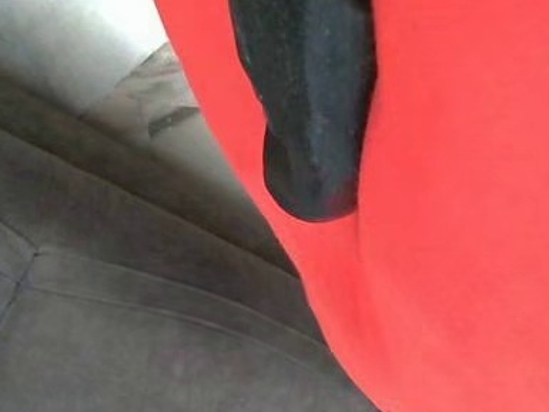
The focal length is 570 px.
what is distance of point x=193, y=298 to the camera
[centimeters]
67.5 centimeters.
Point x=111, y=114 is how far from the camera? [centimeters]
91.6 centimeters.
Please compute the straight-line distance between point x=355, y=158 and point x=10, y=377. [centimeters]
65.9 centimeters.
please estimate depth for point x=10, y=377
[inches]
24.6 inches.
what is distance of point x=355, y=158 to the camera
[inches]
2.7 inches.
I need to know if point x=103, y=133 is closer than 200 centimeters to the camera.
Yes.
